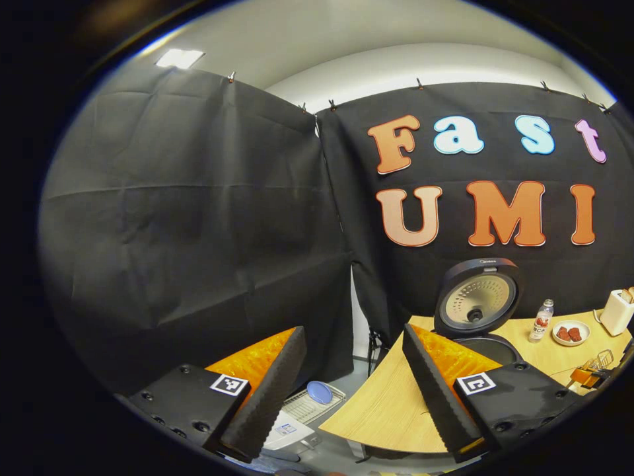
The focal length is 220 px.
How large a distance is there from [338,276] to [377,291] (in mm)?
282

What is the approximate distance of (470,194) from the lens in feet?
2.27

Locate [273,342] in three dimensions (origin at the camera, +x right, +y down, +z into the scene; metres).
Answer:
(-0.032, 0.078, 0.123)

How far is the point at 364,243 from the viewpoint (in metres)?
1.10

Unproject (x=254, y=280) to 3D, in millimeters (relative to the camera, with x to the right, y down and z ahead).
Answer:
(-208, 156, 660)

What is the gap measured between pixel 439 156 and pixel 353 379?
1.71m

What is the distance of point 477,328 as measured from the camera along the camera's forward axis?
0.36 meters

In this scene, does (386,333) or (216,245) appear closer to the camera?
(216,245)

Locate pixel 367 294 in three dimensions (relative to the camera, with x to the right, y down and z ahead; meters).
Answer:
(0.281, 0.368, 1.139)

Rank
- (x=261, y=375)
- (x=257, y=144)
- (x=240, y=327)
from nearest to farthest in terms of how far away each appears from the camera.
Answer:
1. (x=261, y=375)
2. (x=240, y=327)
3. (x=257, y=144)

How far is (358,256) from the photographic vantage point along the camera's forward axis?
1120 mm

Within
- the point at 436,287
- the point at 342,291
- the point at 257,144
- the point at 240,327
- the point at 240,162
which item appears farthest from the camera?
the point at 342,291

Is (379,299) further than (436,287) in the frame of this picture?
Yes

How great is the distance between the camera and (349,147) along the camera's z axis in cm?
109.6

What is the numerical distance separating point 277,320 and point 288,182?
0.63 metres

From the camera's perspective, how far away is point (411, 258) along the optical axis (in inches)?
36.96

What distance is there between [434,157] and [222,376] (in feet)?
3.38

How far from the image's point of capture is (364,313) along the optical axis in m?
1.17

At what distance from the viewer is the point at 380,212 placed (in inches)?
40.34

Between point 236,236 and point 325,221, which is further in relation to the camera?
point 325,221

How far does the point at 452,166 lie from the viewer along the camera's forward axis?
73.0 cm

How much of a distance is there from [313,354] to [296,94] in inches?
78.84

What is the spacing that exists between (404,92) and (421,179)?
598 mm
